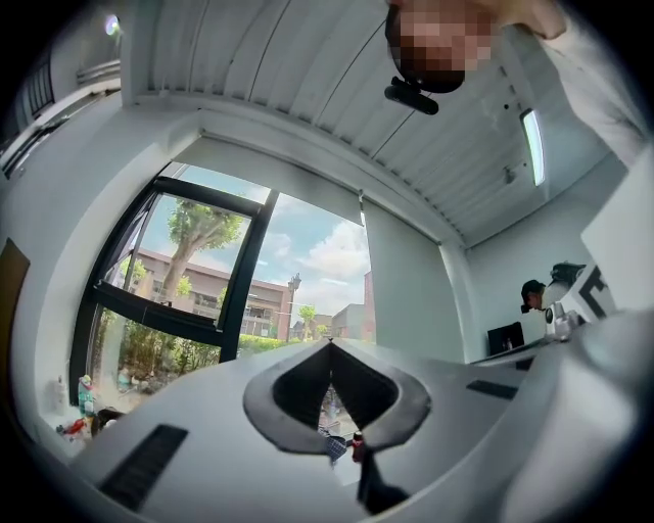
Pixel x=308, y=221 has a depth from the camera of 45 inches.
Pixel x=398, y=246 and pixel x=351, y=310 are 37 inches apart.
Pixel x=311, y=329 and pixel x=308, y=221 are 30 inches apart.
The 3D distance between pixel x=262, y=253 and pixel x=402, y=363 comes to 37 inches.
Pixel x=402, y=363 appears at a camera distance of 3 inches.
